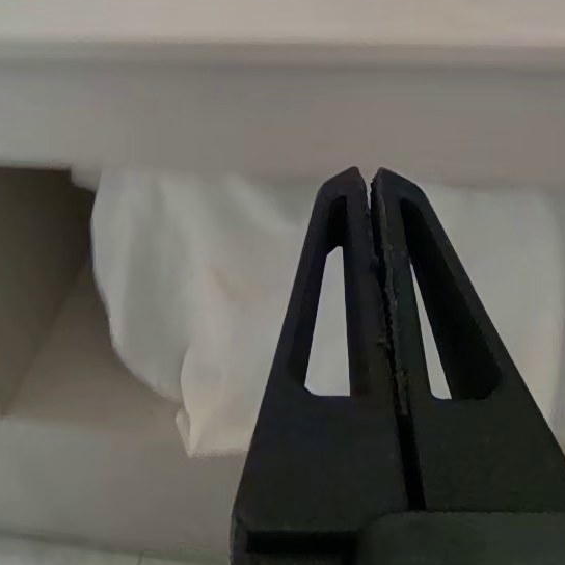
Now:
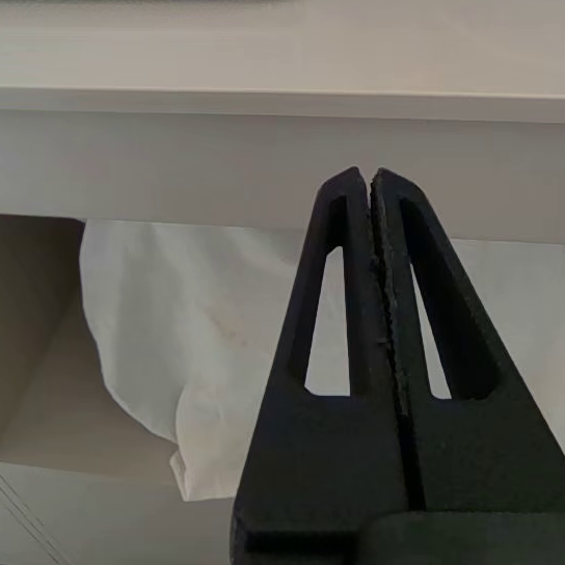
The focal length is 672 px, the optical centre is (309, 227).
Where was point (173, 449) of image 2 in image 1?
[179, 407]
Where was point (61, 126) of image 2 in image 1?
[86, 76]
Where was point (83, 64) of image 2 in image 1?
[107, 20]
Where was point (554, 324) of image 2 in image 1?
[537, 278]
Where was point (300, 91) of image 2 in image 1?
[303, 42]
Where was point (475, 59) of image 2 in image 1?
[459, 15]
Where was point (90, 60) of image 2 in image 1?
[113, 17]
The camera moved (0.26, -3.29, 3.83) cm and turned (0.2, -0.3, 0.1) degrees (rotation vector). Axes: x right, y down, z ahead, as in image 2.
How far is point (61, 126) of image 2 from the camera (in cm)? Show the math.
Match in image 1: (86, 76)
Lens distortion: small
Without the rotation = (86, 76) rotated by (-0.2, 0.3, -0.1) degrees = (90, 79)
Parallax in y = 79 - 126 = -47 px
Pixels from centre = 79 - 227 = -148 px
Depth = (focal length * move down - pixels from centre * move ahead) / parallax = (672 * (-3.29) - (-148) * 3.83) / (-47) = (-2210.88 - (-566.84)) / (-47) = -1644.04 / (-47) = 35.0 cm
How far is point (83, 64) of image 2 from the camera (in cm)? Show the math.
Match in image 1: (107, 20)
Lens distortion: small
Without the rotation = (107, 20) rotated by (-0.2, 0.3, -0.1) degrees = (111, 23)
Parallax in y = 23 - 64 = -41 px
Pixels from centre = 23 - 227 = -204 px
Depth = (focal length * move down - pixels from centre * move ahead) / parallax = (672 * (-3.29) - (-204) * 3.83) / (-41) = (-2210.88 - (-781.32)) / (-41) = -1429.56 / (-41) = 34.9 cm
